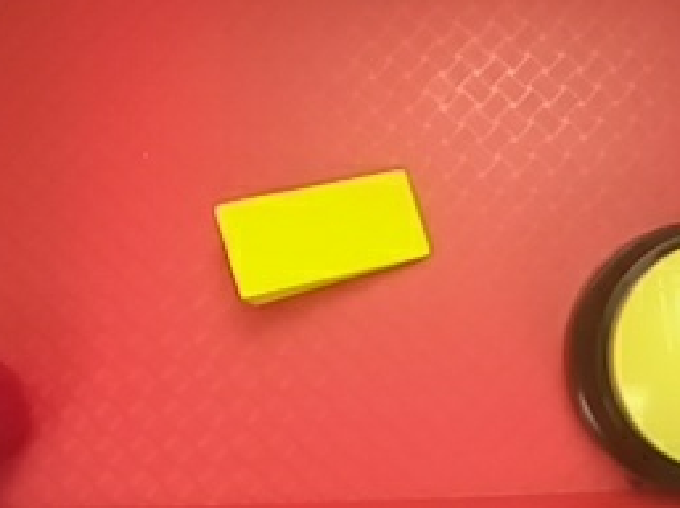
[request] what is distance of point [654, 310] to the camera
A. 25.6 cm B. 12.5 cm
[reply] A.
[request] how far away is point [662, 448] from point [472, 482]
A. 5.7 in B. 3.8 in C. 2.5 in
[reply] C.
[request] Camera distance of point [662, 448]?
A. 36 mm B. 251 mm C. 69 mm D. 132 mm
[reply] B.
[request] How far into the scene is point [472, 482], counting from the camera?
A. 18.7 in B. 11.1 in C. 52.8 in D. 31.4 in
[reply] B.
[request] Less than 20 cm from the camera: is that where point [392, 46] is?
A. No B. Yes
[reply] A.
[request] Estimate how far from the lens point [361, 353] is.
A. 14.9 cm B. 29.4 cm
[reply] B.
